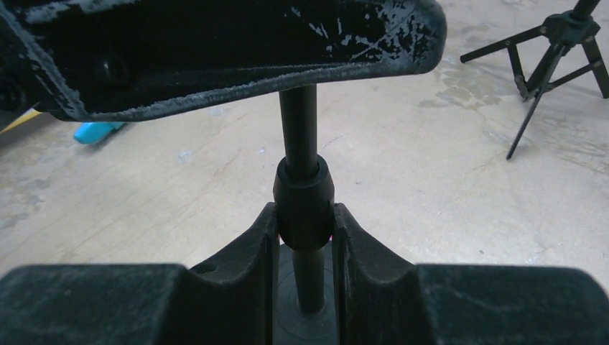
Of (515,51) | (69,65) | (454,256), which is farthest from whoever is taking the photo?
(515,51)

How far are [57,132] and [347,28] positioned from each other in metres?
0.43

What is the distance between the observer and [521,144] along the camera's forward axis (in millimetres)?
310

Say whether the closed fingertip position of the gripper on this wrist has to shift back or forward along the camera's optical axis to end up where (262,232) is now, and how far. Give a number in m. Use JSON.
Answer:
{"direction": "back", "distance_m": 0.046}

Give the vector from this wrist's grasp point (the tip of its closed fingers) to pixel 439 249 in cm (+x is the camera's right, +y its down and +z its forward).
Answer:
(10.9, 4.4, 10.7)

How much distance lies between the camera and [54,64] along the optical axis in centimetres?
5.9

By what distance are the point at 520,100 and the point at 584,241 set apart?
0.17 m

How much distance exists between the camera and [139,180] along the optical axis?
1.044 feet

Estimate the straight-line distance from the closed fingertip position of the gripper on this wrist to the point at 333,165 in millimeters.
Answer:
166

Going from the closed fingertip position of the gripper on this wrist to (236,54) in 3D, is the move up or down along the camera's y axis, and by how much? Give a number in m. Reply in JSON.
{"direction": "up", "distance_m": 0.043}

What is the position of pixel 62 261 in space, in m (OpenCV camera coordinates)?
(-0.220, 0.074, 0.274)

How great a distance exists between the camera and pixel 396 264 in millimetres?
78

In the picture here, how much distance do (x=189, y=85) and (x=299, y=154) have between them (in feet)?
0.14

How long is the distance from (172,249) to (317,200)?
0.685ft

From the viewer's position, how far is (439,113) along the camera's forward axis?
342 mm

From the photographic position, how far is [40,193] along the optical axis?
31.7 cm

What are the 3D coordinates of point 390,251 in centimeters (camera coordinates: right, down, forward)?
(2.3, 2.1, 8.9)

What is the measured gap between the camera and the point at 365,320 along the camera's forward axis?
2.37 inches

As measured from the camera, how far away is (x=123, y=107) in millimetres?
69

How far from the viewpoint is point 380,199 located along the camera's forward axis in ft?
0.94

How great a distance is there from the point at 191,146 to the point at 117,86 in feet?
0.93

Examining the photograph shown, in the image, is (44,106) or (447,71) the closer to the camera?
(44,106)

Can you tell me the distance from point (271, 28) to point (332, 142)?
0.874ft

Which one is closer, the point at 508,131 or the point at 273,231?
the point at 273,231

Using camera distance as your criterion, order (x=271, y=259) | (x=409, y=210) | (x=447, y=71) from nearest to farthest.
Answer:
1. (x=271, y=259)
2. (x=409, y=210)
3. (x=447, y=71)

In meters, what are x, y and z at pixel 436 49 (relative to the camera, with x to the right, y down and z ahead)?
(0.026, -0.027, 0.064)
